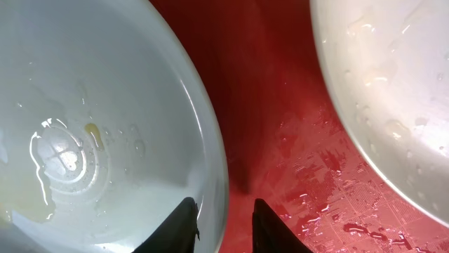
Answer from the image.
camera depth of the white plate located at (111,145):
11.2 centimetres
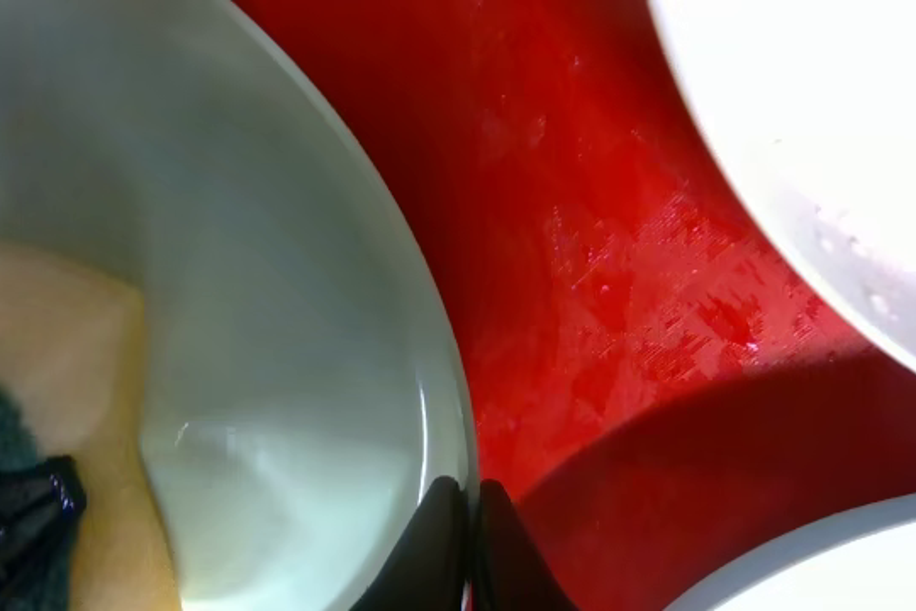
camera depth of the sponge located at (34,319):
11.1 centimetres
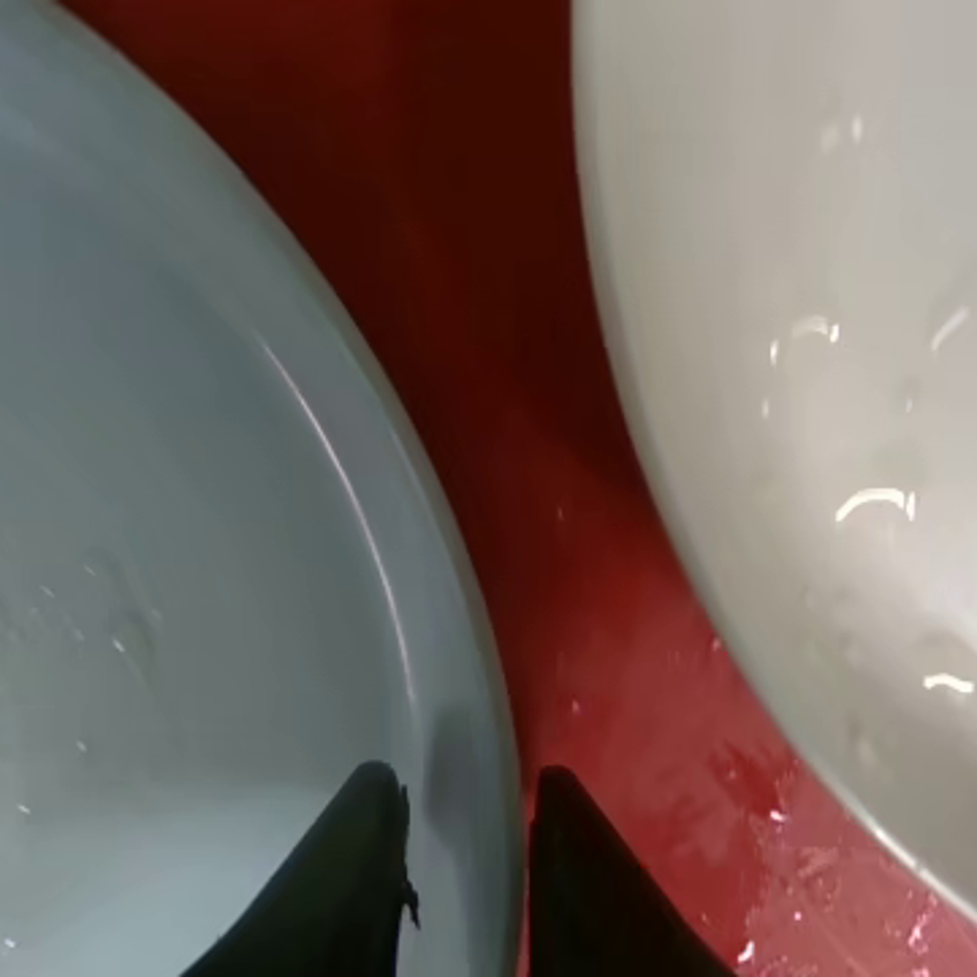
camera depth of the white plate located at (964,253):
8.2 centimetres
